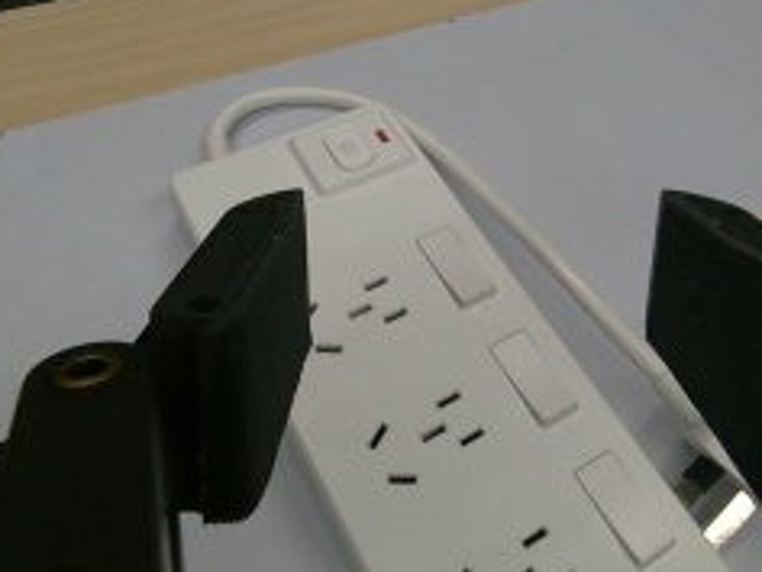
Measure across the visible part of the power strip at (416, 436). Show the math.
Actual size ≈ 8.4 cm
Opposite edges: (328, 500), (556, 336)
Size in pixels = √((556 - 328)² + (500 - 336)²) = 281 px
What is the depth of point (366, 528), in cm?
18.4
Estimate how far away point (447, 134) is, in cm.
29.7
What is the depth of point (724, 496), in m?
0.206
